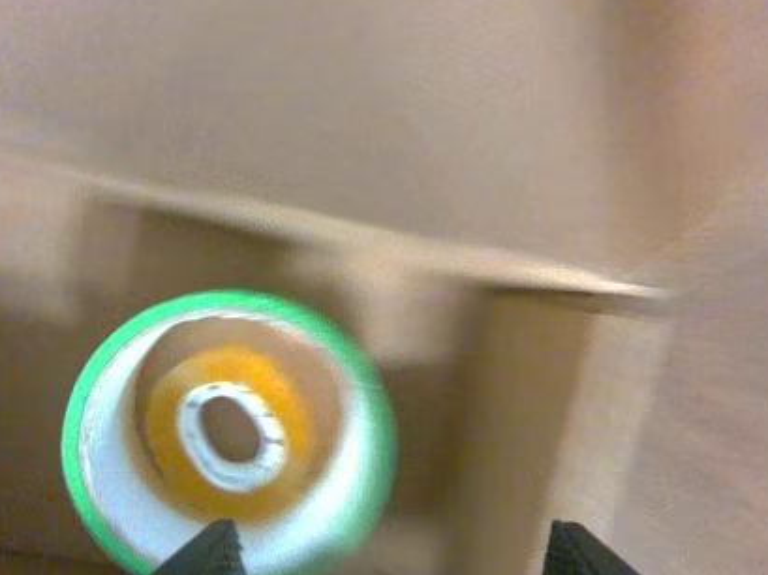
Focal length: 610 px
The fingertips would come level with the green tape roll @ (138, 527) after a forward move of 7 cm.
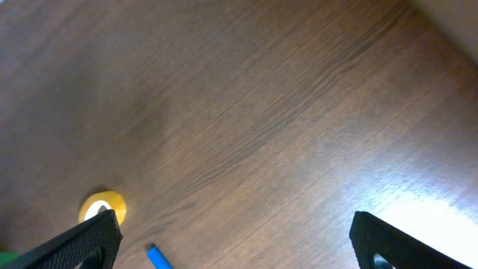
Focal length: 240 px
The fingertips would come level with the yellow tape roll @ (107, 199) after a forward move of 17 cm.
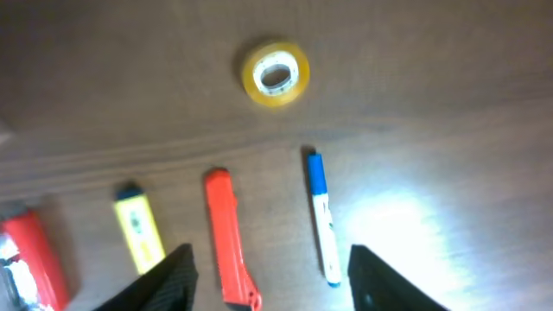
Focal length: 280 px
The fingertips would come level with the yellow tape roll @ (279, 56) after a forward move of 18 cm.
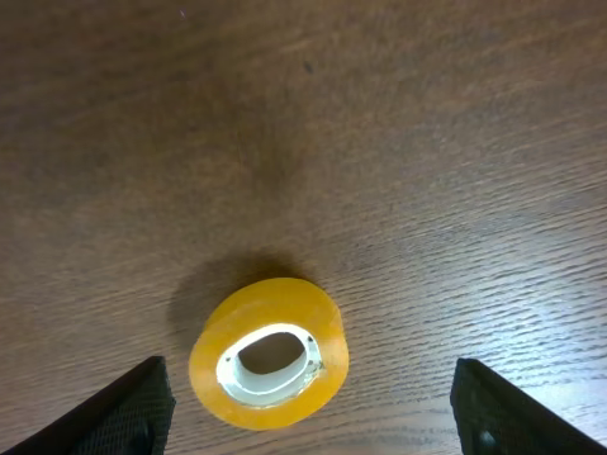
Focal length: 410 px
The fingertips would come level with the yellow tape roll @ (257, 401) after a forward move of 4 cm.
